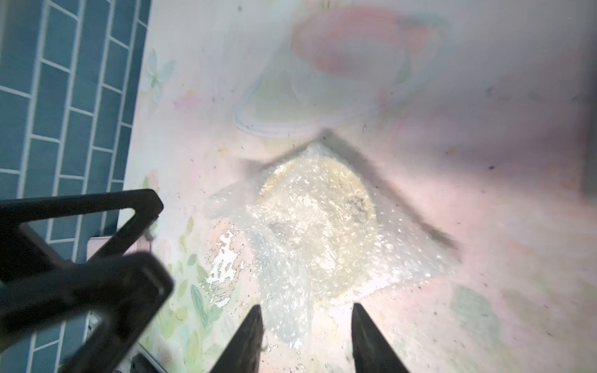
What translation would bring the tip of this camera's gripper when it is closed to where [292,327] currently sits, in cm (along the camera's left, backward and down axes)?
(1.2, -15.9, 10.5)

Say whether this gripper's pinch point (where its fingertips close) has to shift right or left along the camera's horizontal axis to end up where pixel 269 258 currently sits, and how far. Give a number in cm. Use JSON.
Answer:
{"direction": "left", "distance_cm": 4.2}

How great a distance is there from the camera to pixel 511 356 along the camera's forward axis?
16.6 centimetres

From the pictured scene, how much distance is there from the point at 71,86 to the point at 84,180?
170 mm

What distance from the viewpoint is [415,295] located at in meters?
0.20

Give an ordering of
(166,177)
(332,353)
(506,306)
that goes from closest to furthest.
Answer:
(506,306)
(332,353)
(166,177)

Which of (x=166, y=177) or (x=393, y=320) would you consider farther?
(x=166, y=177)

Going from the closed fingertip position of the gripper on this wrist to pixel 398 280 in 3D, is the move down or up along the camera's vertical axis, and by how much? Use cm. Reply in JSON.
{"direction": "down", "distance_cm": 3.1}

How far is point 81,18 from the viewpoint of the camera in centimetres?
38.2

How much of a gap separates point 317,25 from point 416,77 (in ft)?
0.45

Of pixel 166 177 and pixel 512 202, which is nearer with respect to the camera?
pixel 512 202

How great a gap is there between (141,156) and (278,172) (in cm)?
34.3

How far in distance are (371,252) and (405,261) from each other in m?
0.03

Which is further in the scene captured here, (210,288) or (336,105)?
(210,288)

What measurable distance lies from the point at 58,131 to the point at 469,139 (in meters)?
0.64

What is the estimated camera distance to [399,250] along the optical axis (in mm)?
203

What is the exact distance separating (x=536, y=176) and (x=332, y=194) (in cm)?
16.6

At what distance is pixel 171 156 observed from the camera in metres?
0.38

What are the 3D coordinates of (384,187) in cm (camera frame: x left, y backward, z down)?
(-8.8, -21.3, -0.2)

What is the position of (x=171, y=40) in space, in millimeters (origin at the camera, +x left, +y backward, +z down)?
(240, -398, -265)

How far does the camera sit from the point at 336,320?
0.751 feet

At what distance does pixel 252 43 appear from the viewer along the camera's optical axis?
11.97 inches

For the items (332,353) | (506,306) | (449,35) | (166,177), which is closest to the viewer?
(506,306)

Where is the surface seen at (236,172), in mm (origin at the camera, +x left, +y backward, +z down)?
(89, -305, -22)

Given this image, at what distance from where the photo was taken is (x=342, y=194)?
23.1cm

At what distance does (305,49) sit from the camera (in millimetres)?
264

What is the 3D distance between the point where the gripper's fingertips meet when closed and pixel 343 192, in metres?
0.15
